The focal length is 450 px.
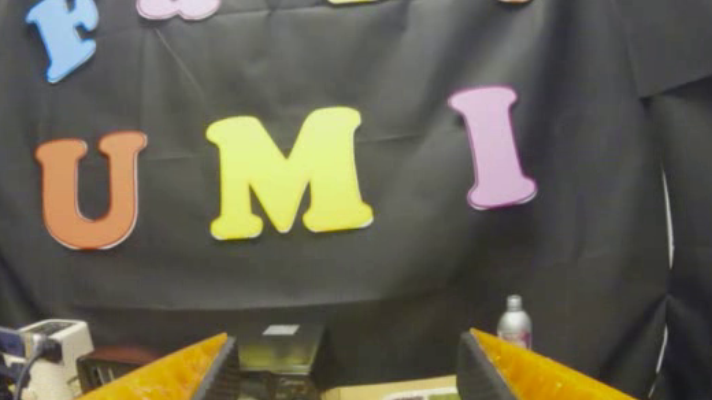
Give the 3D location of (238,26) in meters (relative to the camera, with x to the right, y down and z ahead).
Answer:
(-0.283, -0.472, 0.965)

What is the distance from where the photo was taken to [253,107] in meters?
0.949

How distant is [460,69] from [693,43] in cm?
55.7

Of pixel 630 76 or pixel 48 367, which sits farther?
pixel 630 76

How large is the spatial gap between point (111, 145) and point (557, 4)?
3.868 ft

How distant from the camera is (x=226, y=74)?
0.953 metres

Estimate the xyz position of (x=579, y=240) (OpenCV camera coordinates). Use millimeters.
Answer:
(508, 112, 911)

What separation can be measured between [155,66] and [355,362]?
2.950ft

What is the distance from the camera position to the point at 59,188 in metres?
0.904

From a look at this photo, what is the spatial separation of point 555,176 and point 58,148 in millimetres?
1191

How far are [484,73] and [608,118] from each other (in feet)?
1.086

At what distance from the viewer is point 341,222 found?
919mm

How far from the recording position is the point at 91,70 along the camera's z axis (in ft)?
3.050

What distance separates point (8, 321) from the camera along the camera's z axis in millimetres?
902

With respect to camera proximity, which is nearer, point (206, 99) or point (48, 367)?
point (48, 367)

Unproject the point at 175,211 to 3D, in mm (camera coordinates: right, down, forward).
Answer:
(-393, 34, 911)

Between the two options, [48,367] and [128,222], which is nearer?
[48,367]

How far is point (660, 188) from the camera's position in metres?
0.881

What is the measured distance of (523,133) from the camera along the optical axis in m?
0.923

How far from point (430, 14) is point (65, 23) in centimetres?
98.7

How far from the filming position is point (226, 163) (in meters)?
0.931
